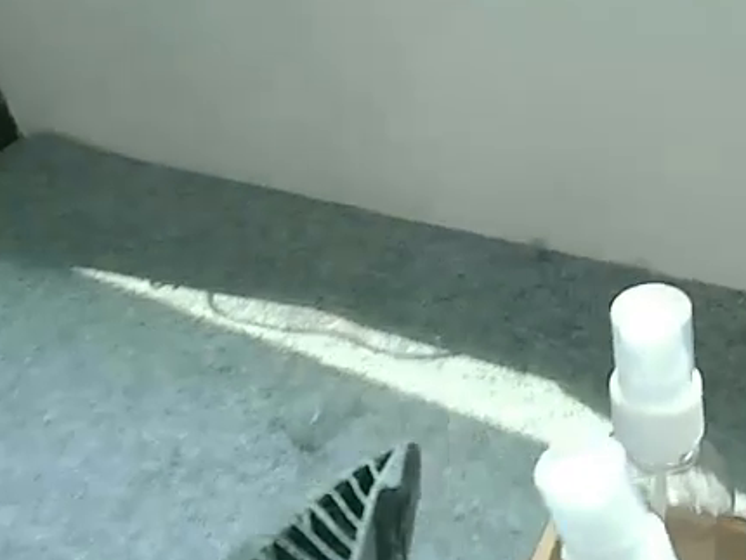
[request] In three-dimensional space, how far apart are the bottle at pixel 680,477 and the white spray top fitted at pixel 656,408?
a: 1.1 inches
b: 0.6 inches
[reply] a: 1.1 inches
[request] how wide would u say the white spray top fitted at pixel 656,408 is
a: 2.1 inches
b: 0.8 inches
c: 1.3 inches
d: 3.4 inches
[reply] b: 0.8 inches
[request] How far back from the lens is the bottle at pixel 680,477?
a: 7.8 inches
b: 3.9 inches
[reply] a: 7.8 inches
